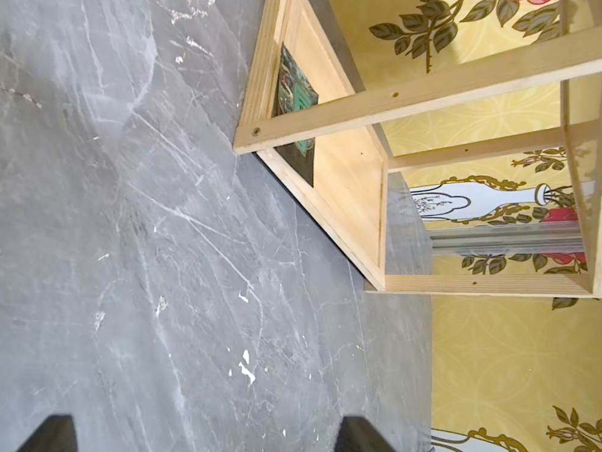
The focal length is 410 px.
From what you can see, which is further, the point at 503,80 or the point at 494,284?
the point at 494,284

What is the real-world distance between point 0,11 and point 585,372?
947 mm

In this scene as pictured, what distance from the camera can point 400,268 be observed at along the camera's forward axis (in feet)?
2.349

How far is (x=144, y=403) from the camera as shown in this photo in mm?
208

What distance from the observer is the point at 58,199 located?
0.550 feet

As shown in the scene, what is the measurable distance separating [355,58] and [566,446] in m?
0.668

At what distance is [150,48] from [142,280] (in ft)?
0.435

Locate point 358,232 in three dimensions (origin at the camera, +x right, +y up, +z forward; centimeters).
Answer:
(5.7, -0.6, 47.9)

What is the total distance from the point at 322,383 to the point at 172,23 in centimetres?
32.6

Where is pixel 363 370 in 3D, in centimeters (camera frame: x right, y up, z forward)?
(6.5, -15.8, 51.5)

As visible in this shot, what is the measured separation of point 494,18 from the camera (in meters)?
0.577

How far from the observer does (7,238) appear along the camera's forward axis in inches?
5.71

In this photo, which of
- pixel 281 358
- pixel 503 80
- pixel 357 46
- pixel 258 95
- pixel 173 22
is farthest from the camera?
pixel 357 46

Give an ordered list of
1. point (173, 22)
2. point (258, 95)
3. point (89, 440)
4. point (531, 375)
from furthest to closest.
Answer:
point (531, 375), point (258, 95), point (173, 22), point (89, 440)

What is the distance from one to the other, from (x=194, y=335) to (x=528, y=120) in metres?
0.653

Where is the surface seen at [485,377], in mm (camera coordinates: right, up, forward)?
(321, -259, 867)

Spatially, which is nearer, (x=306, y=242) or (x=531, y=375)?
(x=306, y=242)

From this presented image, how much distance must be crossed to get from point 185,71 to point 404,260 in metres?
0.557

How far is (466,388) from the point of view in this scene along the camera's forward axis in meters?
0.867

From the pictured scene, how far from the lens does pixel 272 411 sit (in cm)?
32.5

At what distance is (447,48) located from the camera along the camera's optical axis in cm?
61.7

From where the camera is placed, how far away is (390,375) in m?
0.609
